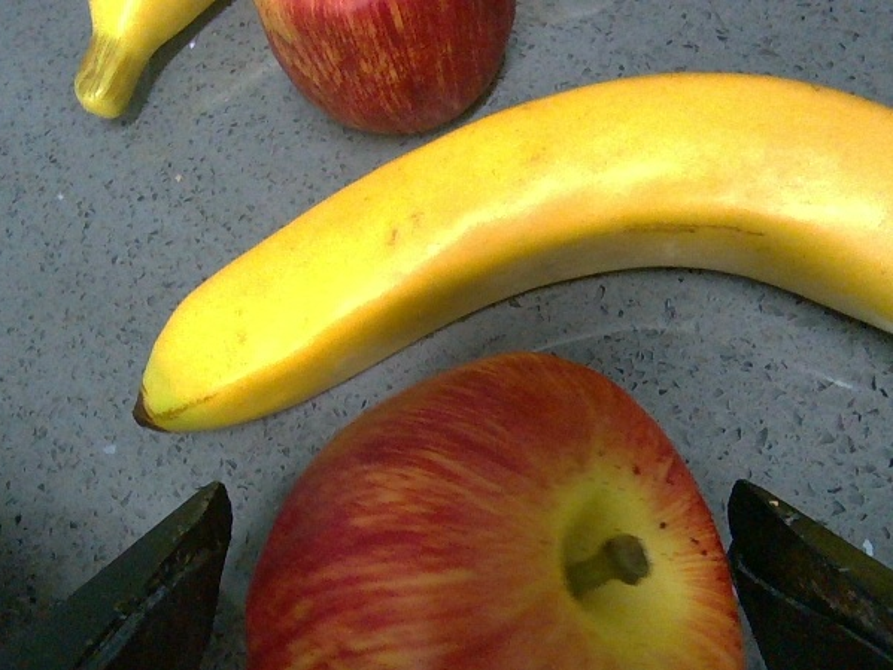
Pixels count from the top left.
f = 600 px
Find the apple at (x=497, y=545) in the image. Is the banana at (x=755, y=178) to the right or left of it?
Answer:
Right
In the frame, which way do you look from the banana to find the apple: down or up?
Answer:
Down
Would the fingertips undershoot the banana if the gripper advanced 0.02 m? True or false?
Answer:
True
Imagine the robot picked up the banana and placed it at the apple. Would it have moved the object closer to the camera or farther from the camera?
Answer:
Closer
